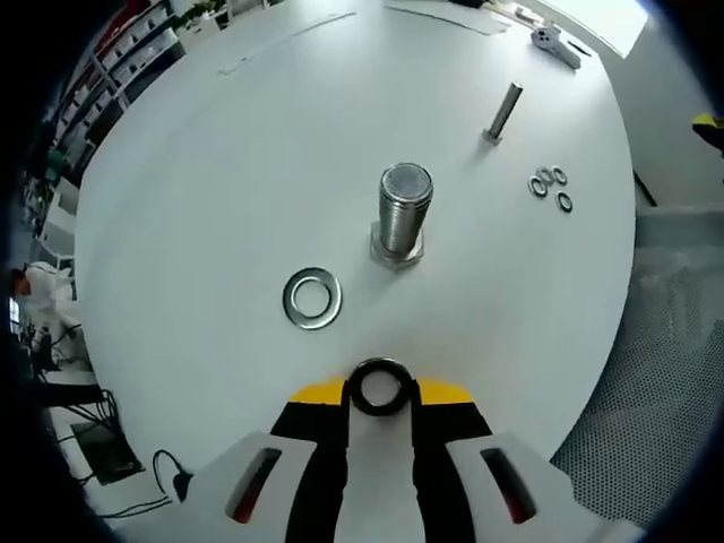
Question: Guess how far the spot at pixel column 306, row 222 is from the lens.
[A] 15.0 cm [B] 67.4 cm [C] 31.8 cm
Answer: [A] 15.0 cm

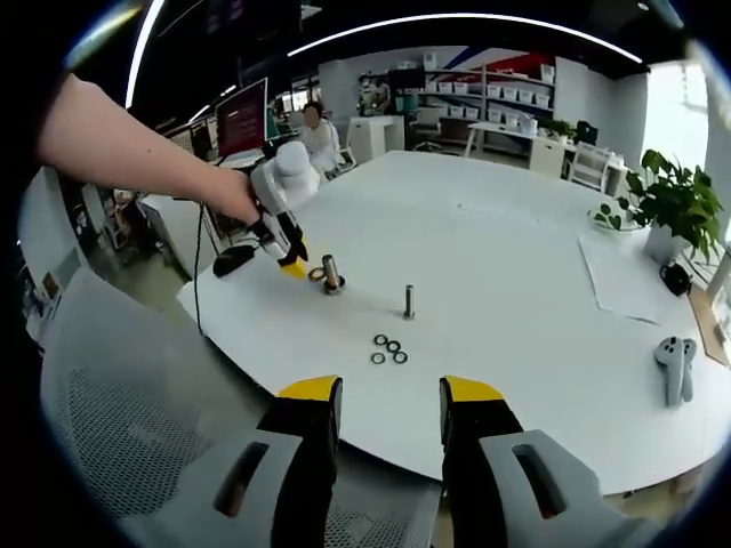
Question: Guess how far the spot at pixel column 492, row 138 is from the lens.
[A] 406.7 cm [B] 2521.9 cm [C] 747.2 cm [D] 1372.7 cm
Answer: [A] 406.7 cm

